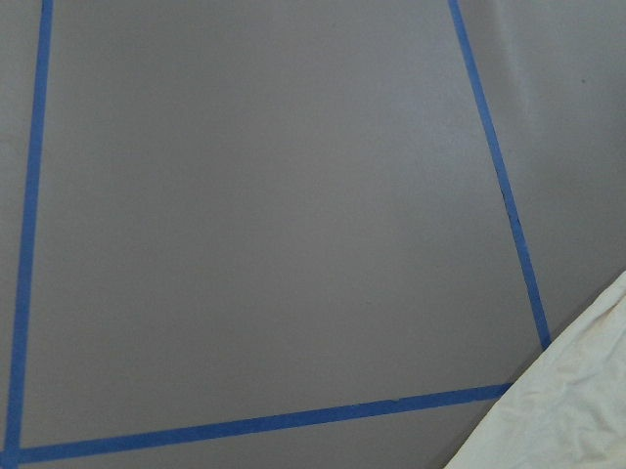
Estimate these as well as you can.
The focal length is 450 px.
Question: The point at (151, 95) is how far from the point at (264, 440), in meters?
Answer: 0.301

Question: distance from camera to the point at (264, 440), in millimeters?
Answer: 326

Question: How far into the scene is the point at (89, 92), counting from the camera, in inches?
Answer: 15.5

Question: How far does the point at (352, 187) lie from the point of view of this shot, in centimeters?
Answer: 39.7

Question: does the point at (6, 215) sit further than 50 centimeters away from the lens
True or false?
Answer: False

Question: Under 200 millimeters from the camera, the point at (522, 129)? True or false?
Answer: False

